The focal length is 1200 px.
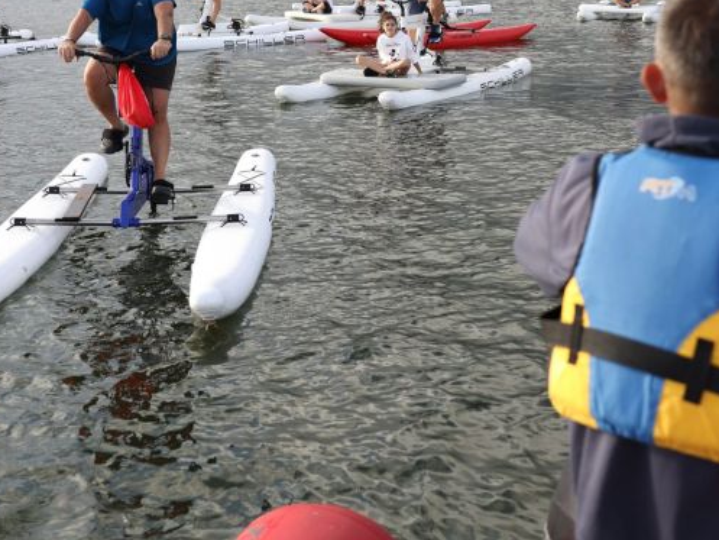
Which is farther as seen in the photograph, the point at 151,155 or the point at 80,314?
the point at 151,155

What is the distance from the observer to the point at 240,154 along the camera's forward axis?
14.5 m

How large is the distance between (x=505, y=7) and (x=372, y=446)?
32.3 metres

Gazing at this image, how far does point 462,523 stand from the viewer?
232 inches

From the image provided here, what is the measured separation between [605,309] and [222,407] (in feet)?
16.7

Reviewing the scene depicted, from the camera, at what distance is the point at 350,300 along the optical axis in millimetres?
9148

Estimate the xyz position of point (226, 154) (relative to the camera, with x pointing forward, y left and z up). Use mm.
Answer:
(14430, 1599, 1391)

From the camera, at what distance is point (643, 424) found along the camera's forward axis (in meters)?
2.32

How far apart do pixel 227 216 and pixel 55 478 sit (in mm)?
3923

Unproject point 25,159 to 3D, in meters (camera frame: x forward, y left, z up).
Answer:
(14.28, 3.97, 1.31)

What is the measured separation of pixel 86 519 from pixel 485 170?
8.47m

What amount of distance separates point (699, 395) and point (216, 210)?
8694 mm

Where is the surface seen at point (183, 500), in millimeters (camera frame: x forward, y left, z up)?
(6122, 901, -1175)

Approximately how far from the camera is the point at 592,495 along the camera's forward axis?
247 cm

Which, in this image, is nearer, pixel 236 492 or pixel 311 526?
pixel 311 526

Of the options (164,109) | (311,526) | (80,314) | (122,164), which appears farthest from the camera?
(122,164)

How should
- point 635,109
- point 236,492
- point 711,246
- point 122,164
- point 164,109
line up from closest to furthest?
point 711,246, point 236,492, point 164,109, point 122,164, point 635,109

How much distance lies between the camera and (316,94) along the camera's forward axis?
59.2 feet

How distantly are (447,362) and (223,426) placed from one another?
5.61ft

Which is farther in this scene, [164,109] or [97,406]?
[164,109]

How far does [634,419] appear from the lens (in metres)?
2.33

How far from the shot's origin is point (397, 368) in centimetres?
785

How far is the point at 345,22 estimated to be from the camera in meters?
26.6
